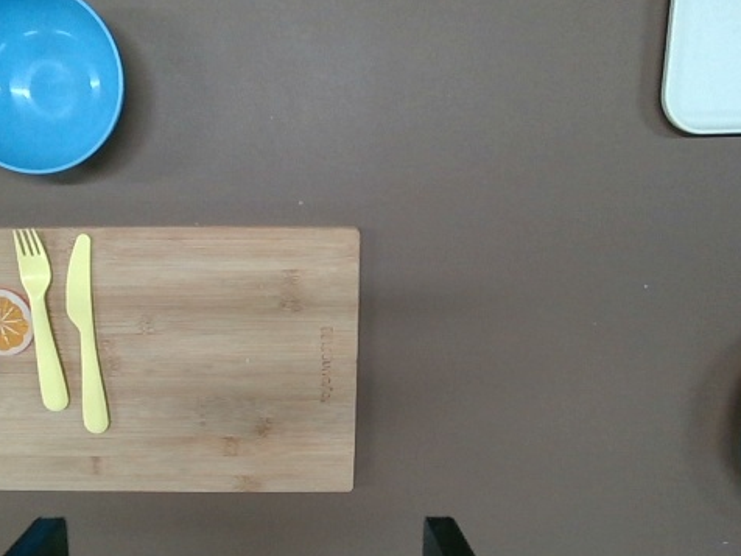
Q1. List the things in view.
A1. There is a blue bowl, a wooden board, a yellow fork, a yellow knife, part of an orange slice, a pale rounded-corner object, a dark shape at the right edge and two dark gripper tips.

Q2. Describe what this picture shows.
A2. A wooden board with pale yellow cutlery and part of an orange slice lies on a grey-brown surface, with a blue bowl and the corner of a pale object near the top.

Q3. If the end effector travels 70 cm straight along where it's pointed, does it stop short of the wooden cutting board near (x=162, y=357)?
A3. Nope

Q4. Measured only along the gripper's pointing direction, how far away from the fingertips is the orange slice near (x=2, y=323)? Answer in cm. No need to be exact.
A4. 35 cm

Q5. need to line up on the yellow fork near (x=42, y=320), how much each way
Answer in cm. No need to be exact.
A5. Left 19 cm; up 2 cm

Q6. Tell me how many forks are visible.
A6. There is one fork.

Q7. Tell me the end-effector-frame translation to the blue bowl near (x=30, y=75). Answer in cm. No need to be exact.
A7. Left 19 cm; up 21 cm; forward 32 cm

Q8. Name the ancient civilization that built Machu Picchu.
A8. The Inca civilization built Machu Picchu.

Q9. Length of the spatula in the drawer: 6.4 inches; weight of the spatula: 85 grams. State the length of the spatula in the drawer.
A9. 6.4 inches

